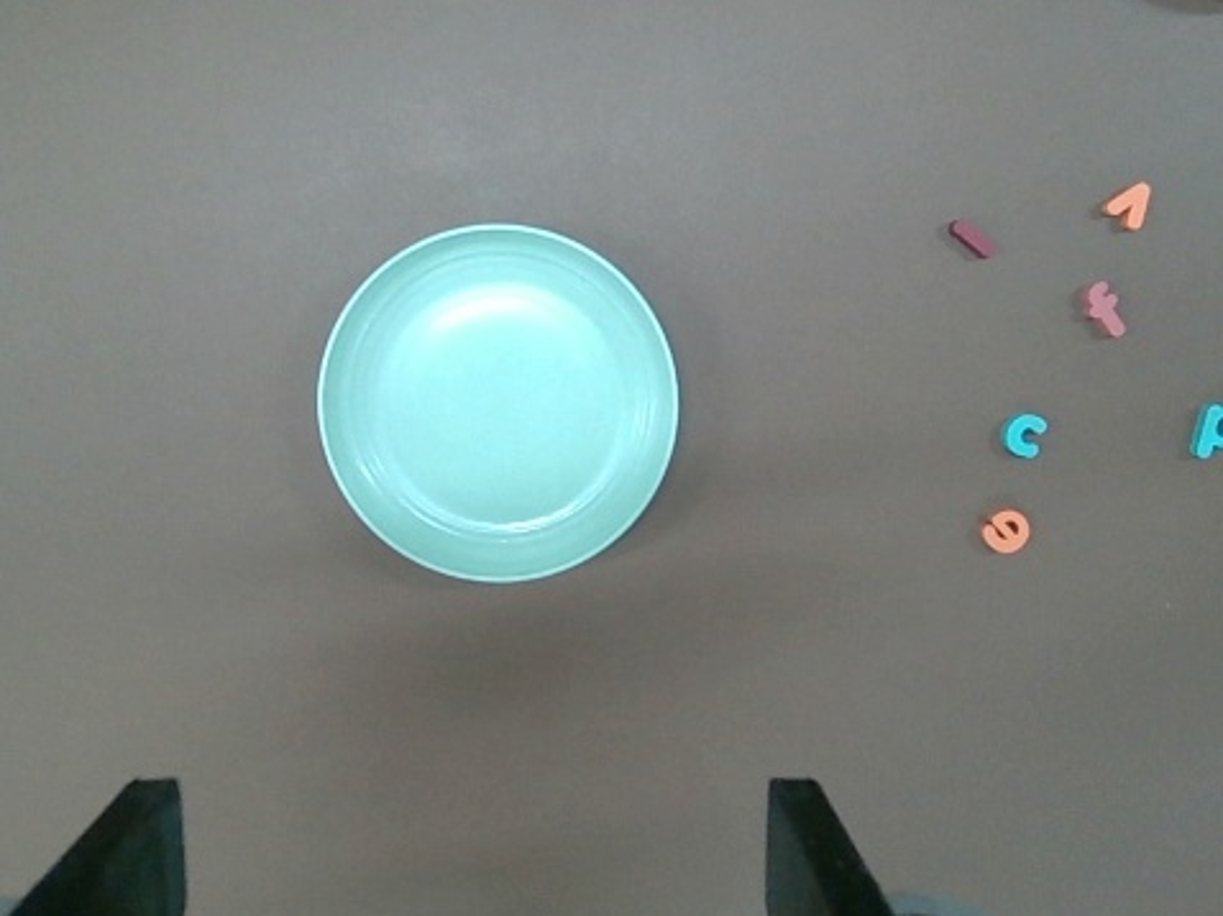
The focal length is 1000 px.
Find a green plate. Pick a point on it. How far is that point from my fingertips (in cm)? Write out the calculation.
Where the fingertips would meet: at (477, 800), depth ≈ 16.4 cm
Green plate: at (495, 395), depth ≈ 55.9 cm
Forward = object depth − fingertip depth = 55.9 − 16.4 = 39.5 cm
Right of the fingertips ≈ -1.5 cm
Down from the fingertips ≈ -7.9 cm
Straight-line distance = √(forward² + right² + down²) = √(39.5² + (-1.5)² + (-7.9)²) = 40.3 cm
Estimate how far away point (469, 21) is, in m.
0.541
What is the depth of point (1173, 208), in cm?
55.5
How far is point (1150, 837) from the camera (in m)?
0.604
